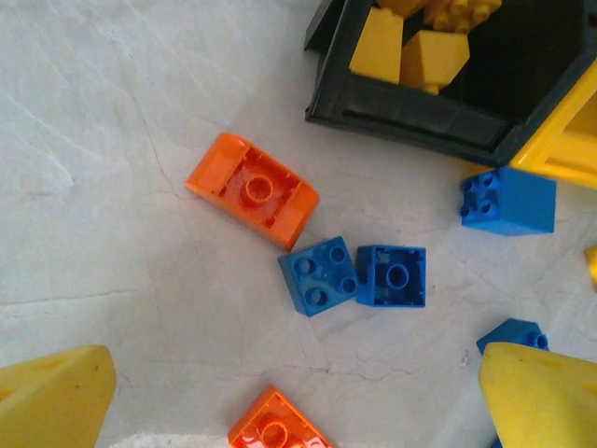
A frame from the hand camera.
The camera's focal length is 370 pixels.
**Question:** At what distance from the camera does the spot at pixel column 356, row 183 appear?
1: 8.4 inches
2: 24.6 inches
3: 14.3 inches
4: 4.9 inches
**Answer:** 1

**Question:** Report the depth value at the orange lego at column 253, row 189.
1: 3.7 inches
2: 7.0 inches
3: 13.1 inches
4: 24.4 inches
**Answer:** 2

**Question:** Checking: how far is the spot at pixel column 354, row 301 from my camera right now?
1: 12.2 inches
2: 3.5 inches
3: 8.1 inches
4: 5.3 inches
**Answer:** 3

